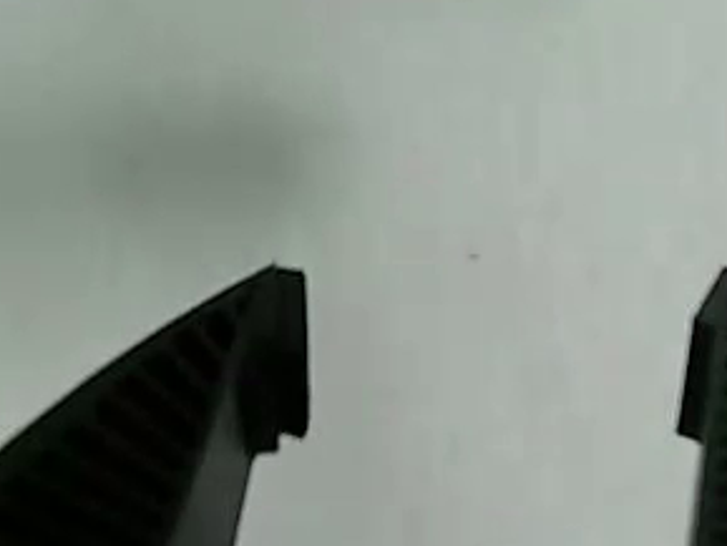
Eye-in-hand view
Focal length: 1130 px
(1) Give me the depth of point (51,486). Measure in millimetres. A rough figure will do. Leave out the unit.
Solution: 98
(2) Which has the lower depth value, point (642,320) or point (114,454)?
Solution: point (114,454)
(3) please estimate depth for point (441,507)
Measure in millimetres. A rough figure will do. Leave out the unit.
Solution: 187
